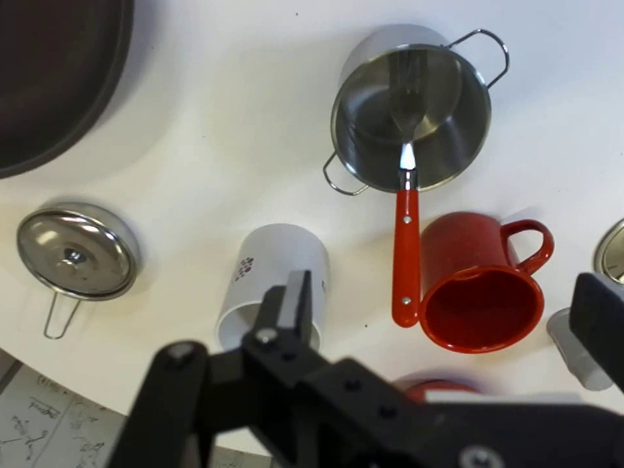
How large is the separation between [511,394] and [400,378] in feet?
0.419

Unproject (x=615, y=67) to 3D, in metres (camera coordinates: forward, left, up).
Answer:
(0.313, -0.209, 0.115)

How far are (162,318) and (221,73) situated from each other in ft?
0.862

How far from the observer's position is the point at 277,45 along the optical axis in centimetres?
32.8

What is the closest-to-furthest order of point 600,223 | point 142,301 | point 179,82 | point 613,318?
point 613,318, point 179,82, point 600,223, point 142,301

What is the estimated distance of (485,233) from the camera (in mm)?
360

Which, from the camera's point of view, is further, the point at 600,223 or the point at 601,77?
the point at 600,223

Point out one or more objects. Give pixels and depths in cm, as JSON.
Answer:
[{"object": "fork", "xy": [406, 212], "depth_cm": 28.9}]

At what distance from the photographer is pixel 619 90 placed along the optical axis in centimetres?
32.1

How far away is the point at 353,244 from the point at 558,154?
0.180 metres

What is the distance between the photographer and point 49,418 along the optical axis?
135.8cm

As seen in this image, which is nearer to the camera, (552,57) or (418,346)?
(552,57)

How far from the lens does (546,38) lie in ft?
1.009

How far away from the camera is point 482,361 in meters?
0.491

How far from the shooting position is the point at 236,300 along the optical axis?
348 millimetres

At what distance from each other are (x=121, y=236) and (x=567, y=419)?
394 millimetres

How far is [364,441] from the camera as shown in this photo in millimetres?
81

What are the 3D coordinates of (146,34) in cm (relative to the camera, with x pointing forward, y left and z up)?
(33.4, 11.1, 13.5)
